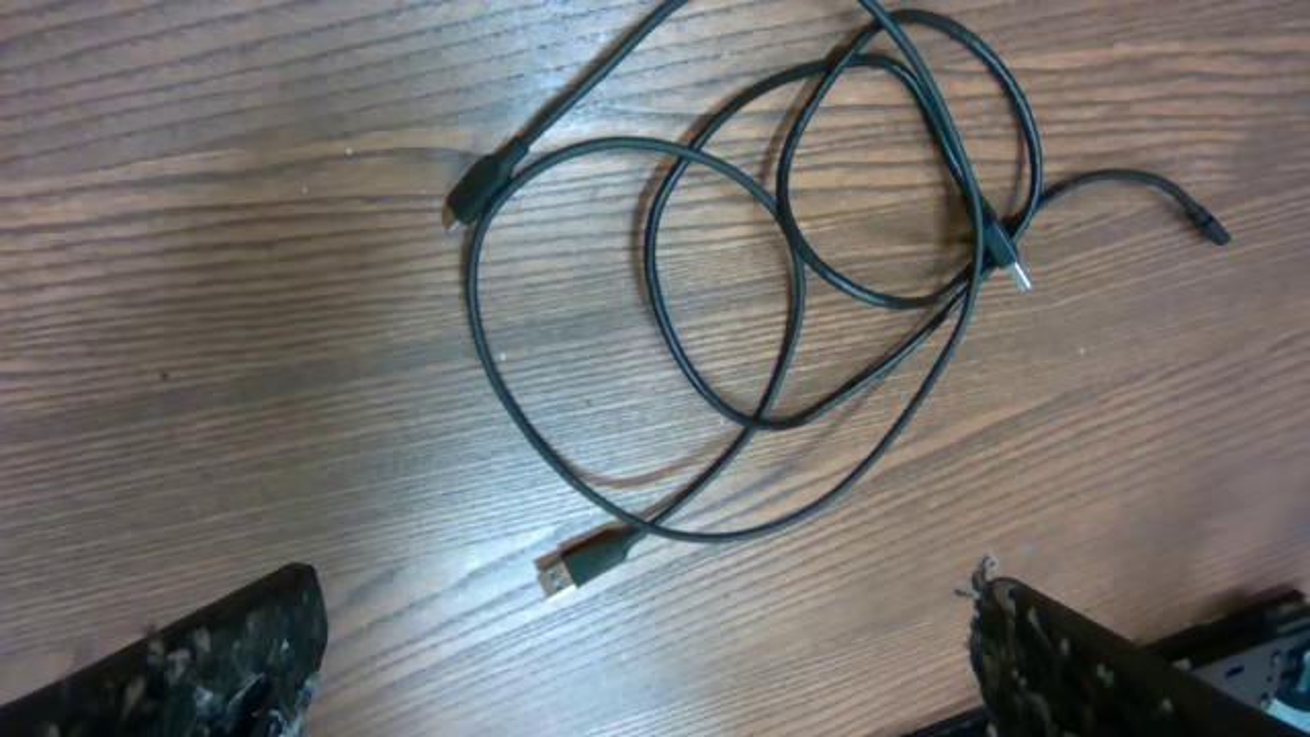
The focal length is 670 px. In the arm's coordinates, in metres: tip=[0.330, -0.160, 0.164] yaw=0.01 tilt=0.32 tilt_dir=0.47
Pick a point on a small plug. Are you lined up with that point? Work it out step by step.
Small plug: pixel (484, 181)
Where the gripper would land: (526, 321)
Error right in the image ~ -0.012 m
Error up in the image ~ 0.051 m
Image right, in the arm's axes = (cos(yaw), sin(yaw)) = (cos(0.01), sin(0.01)) = (1.000, 0.010)
Image up, in the arm's axes = (-sin(yaw), cos(yaw)) = (-0.010, 1.000)
Move = error right * image right + error up * image up = -0.012 * (1.000, 0.010) + 0.051 * (-0.010, 1.000) = (-0.013, 0.051) m
New position = tip + move = (0.330, -0.160) + (-0.013, 0.051) = (0.317, -0.109) m
Distance to move = sqrt((-0.013)**2 + 0.051**2) = 0.053 m
Lined up (within 0.02 m)? 0.053 >= 0.02, so no
